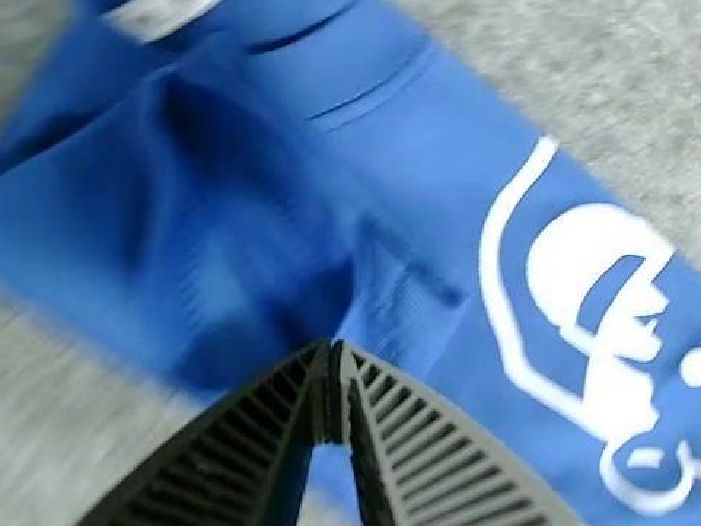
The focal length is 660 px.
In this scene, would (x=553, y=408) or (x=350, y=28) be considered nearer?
(x=350, y=28)

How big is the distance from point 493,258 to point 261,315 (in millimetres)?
74

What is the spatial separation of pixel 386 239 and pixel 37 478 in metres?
0.114

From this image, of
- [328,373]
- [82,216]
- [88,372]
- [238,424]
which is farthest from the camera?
[88,372]

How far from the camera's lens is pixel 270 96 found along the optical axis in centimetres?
17.2

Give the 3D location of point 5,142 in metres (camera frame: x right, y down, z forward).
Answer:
(-0.088, -0.031, 0.171)

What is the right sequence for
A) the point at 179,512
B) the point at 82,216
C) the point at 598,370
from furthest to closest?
1. the point at 598,370
2. the point at 82,216
3. the point at 179,512

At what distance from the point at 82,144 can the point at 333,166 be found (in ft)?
0.206

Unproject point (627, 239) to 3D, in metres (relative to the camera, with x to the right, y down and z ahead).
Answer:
(0.087, -0.007, 0.206)

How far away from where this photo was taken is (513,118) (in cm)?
19.5

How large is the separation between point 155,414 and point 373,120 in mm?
102

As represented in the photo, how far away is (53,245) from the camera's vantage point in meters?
0.157

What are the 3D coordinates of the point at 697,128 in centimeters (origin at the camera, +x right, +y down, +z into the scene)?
(11.4, -4.4, 21.5)

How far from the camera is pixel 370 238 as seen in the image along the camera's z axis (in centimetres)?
18.2

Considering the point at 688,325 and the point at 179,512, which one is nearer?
the point at 179,512

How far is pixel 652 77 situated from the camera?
0.213m

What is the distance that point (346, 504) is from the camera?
190 millimetres

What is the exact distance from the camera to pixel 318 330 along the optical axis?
0.174 m

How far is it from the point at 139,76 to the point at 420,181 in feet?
0.264

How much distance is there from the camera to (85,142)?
0.530 ft

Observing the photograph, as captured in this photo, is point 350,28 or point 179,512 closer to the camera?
point 179,512

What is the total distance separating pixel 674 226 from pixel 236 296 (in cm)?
14.2

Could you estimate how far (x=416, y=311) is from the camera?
0.183 metres
